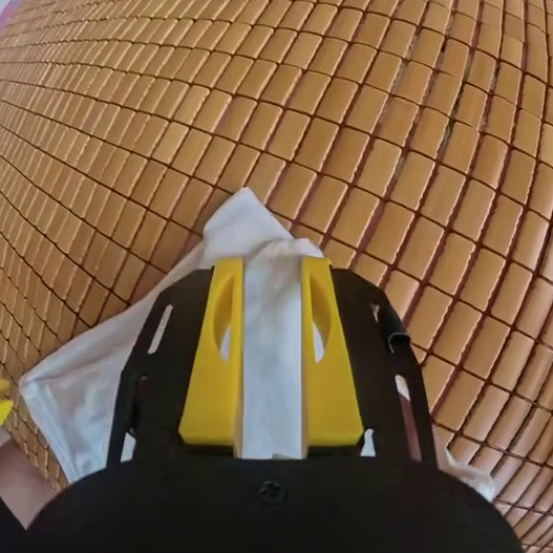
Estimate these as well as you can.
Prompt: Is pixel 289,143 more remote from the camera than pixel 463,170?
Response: yes

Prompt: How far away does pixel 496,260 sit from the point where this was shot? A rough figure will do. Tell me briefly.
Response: The distance from the camera to pixel 496,260 is 0.15 m.

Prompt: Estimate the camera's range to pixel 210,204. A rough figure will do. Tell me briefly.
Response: Pixel 210,204 lies at roughly 0.20 m from the camera.

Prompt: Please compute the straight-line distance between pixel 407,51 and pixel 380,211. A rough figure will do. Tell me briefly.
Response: The distance of pixel 407,51 from pixel 380,211 is about 0.13 m.

